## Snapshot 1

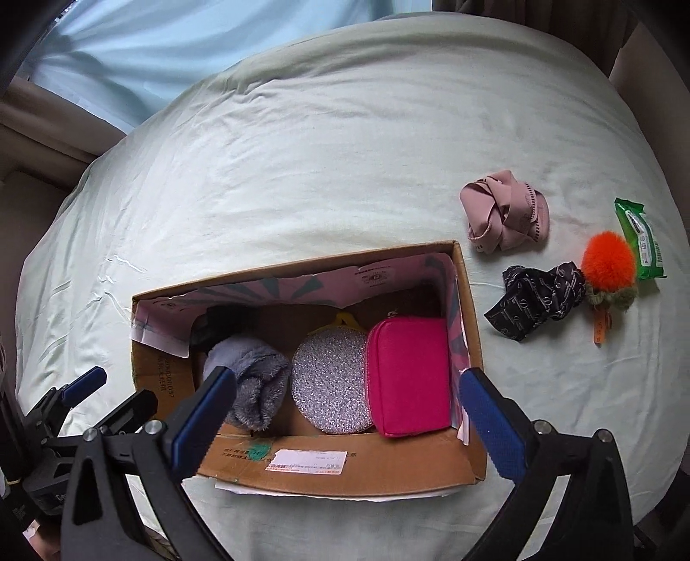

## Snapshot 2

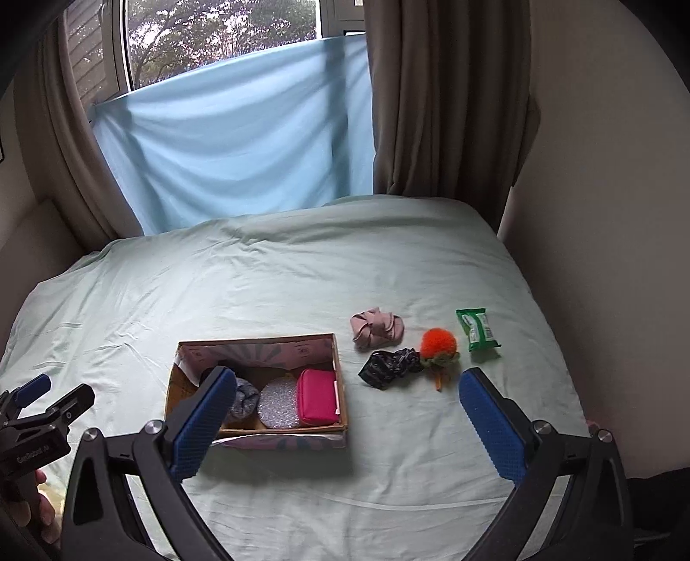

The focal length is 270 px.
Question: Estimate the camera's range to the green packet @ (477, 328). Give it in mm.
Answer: 488 millimeters.

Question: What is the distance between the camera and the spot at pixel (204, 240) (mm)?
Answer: 793 millimeters.

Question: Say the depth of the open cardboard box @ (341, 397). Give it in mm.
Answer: 372 millimeters.

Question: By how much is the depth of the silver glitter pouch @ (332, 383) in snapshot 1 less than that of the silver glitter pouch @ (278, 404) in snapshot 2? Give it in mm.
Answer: 203 millimeters.

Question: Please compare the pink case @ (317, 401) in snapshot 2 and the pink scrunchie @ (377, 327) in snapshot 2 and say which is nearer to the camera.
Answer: The pink case.

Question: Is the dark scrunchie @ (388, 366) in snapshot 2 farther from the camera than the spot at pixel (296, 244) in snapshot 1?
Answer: Yes.

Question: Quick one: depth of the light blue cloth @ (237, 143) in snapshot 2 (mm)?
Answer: 845 millimeters.

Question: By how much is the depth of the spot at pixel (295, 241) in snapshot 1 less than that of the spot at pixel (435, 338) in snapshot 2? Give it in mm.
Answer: 176 millimeters.

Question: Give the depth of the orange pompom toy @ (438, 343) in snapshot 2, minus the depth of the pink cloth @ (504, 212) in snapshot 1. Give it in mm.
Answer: 245 millimeters.

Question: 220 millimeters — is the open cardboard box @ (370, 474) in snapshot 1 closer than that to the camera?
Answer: Yes.

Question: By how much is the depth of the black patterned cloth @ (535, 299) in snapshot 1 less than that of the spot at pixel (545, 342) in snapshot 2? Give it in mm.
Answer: 285 millimeters.

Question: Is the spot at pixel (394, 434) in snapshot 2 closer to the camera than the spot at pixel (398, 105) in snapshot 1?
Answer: No.

